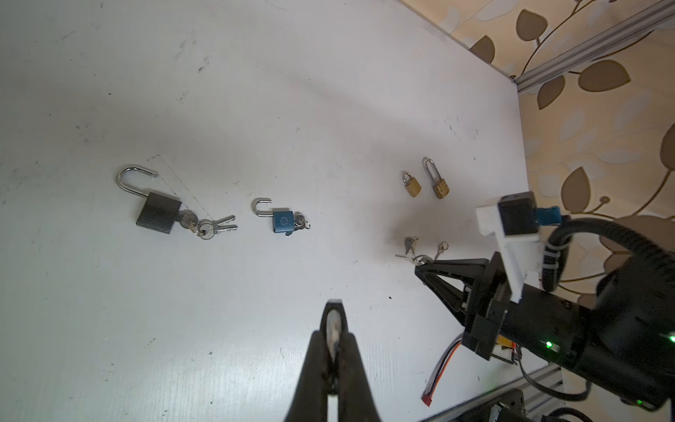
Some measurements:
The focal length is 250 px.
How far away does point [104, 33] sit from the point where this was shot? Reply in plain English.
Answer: Depth: 0.241 m.
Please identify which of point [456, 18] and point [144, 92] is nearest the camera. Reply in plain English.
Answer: It looks like point [144, 92] is nearer.
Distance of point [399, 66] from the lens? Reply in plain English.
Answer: I'd estimate 0.463 m.
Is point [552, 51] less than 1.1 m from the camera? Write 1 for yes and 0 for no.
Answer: 1
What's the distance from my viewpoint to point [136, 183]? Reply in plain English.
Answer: Its depth is about 0.240 m.
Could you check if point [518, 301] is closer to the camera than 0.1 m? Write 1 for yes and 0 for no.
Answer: 0
